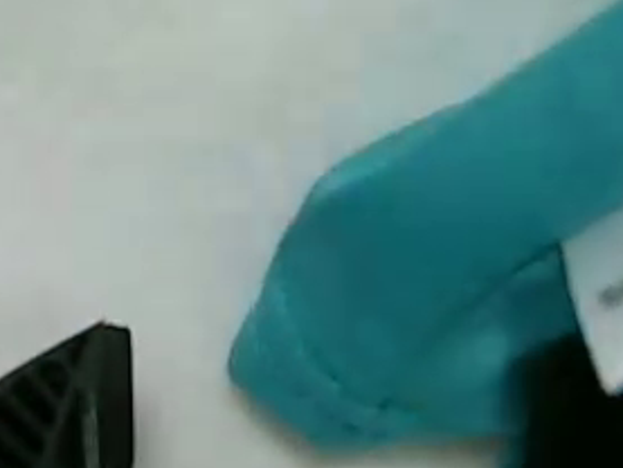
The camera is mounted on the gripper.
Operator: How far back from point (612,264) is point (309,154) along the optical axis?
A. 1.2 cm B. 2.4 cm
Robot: B
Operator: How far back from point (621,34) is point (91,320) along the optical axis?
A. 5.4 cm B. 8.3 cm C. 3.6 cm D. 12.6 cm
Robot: C
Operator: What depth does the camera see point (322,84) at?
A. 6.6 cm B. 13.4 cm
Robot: B
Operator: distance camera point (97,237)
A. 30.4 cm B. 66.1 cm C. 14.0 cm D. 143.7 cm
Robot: C
